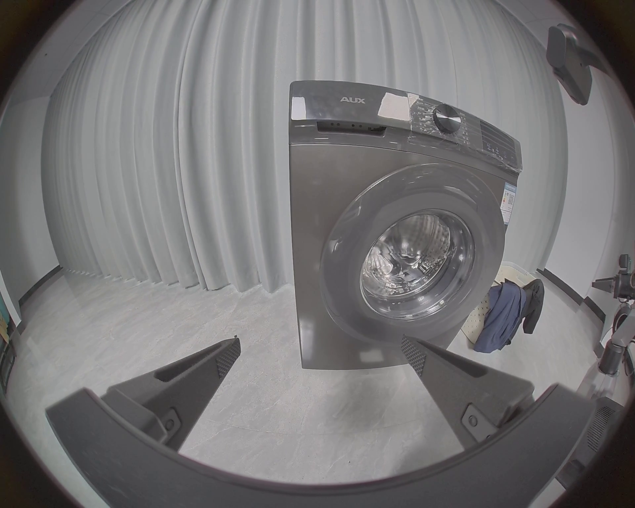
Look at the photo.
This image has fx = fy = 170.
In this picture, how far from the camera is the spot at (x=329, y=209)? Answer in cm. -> 32.3
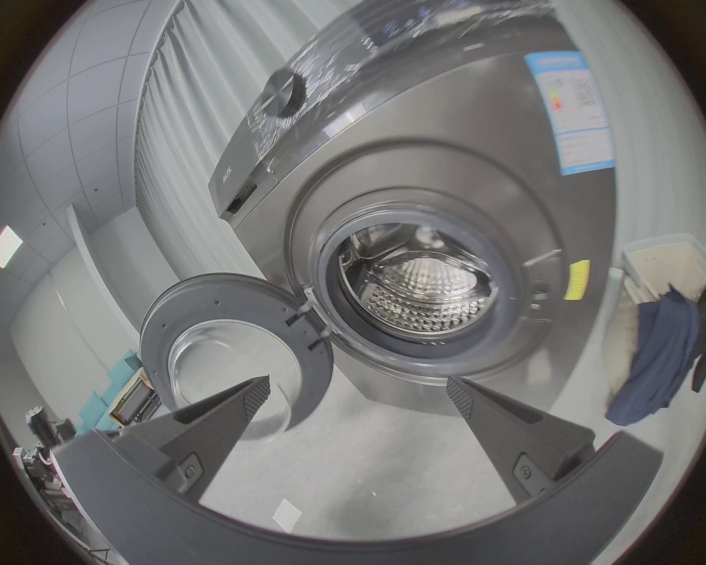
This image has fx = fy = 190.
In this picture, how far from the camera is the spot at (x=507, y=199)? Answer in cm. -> 14.7
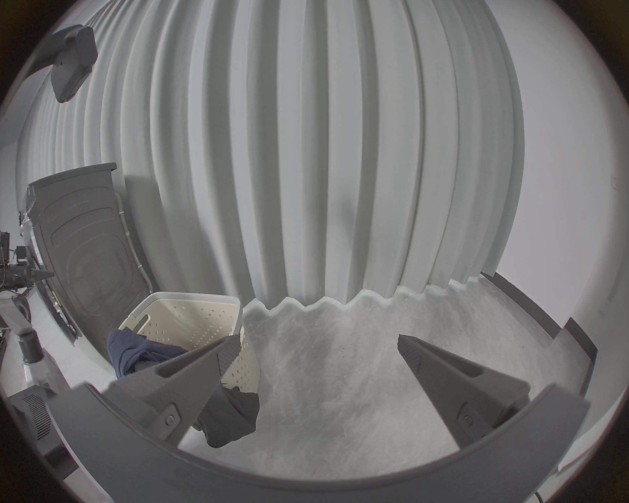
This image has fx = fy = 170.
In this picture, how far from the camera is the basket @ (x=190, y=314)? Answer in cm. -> 48.5
